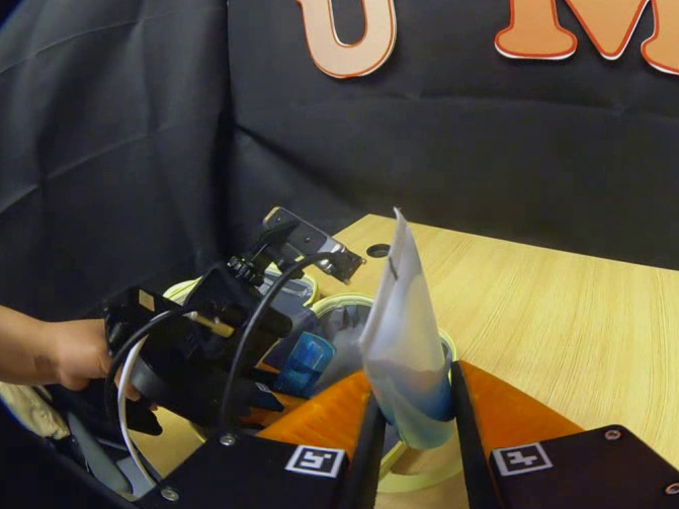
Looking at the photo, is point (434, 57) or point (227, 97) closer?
point (434, 57)

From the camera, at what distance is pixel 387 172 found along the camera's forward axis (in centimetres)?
63.8

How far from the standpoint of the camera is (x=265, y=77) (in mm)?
692

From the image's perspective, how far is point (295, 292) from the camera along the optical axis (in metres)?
0.498

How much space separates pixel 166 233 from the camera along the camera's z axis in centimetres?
81.9

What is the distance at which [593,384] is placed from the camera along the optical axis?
27.1 centimetres

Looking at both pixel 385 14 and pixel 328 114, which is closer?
pixel 385 14

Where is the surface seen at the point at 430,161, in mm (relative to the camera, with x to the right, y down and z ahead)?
(160, -191, 547)

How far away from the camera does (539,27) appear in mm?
263

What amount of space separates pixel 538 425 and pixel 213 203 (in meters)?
0.905

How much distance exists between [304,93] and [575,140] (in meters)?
0.560

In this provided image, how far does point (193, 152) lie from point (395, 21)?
2.043 ft

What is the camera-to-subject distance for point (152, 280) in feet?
3.037

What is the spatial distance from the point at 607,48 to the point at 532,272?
1.392ft

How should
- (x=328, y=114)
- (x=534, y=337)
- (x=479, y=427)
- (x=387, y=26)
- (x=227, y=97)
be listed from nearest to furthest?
(x=479, y=427)
(x=534, y=337)
(x=387, y=26)
(x=328, y=114)
(x=227, y=97)

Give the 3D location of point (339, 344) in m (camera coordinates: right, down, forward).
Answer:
(-0.005, 0.138, 0.429)

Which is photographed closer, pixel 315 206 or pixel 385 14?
pixel 385 14

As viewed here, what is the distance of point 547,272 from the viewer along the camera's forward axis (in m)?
0.469

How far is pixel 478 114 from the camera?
0.423m

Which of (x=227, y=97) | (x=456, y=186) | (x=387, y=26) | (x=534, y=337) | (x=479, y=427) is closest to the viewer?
(x=479, y=427)

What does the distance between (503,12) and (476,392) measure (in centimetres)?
49.5

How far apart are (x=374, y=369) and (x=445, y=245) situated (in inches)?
22.17

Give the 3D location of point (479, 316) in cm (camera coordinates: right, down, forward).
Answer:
(19.7, 10.7, 43.5)
